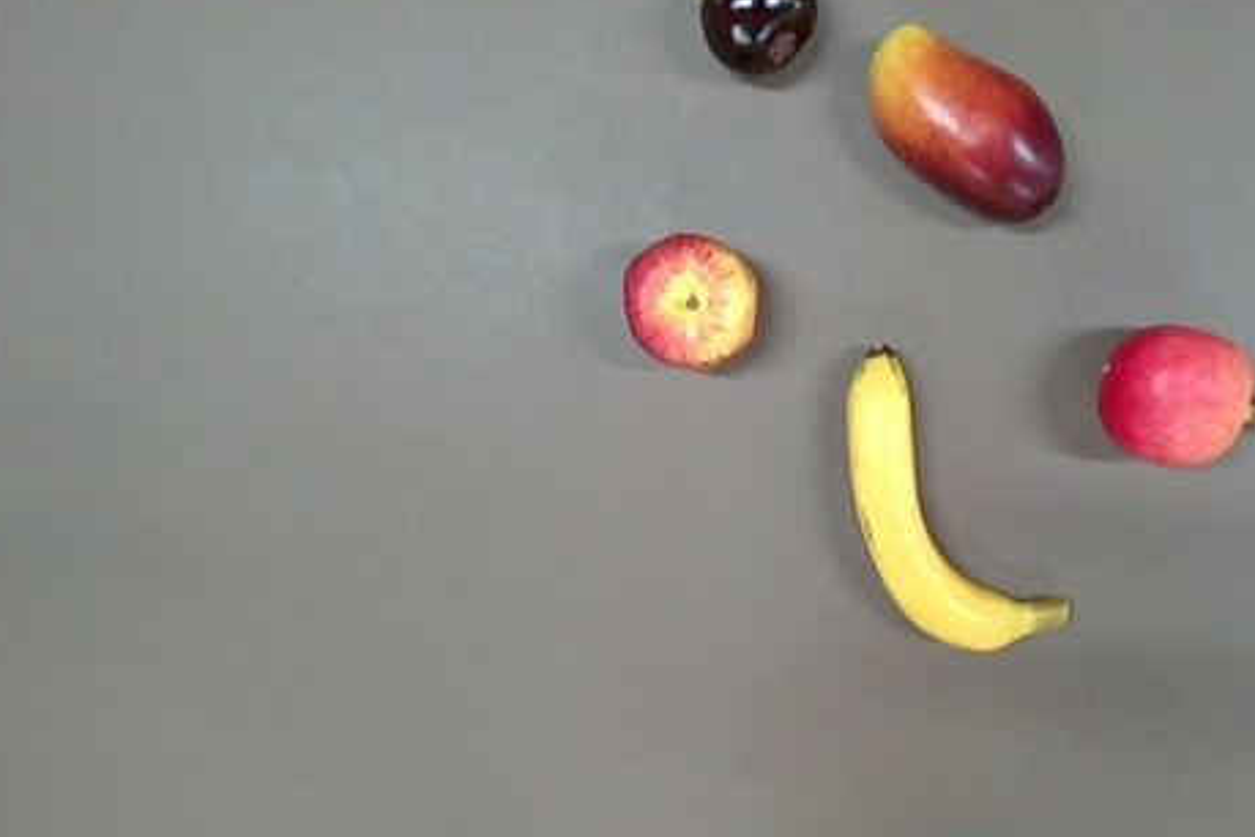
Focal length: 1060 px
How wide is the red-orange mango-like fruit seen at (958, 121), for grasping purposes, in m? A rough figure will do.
0.06 m
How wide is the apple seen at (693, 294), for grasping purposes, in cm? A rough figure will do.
It's about 7 cm across.
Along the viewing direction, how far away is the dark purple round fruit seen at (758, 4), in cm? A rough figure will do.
The depth is 54 cm.
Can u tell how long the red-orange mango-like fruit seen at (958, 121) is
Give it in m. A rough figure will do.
0.12 m.
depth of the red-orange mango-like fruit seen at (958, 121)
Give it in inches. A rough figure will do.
That's 21 in.
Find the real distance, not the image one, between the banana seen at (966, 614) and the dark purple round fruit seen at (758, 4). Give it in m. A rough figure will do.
The distance is about 0.34 m.
